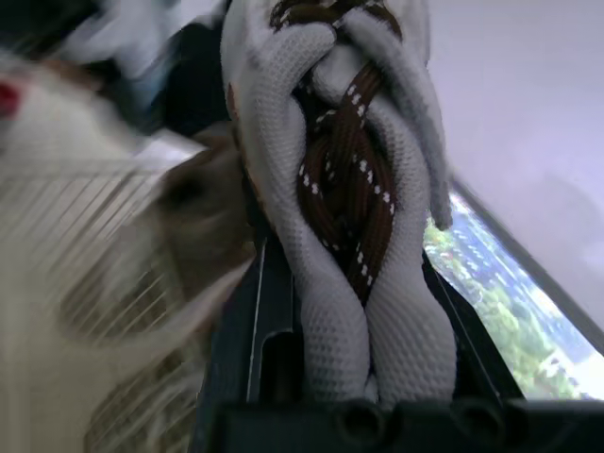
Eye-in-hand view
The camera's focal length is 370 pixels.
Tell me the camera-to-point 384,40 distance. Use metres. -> 0.070 m
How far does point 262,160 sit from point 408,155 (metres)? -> 0.027 m
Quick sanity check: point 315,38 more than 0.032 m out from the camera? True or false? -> true
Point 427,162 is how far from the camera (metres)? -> 0.072 m
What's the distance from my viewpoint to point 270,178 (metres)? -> 0.070 m
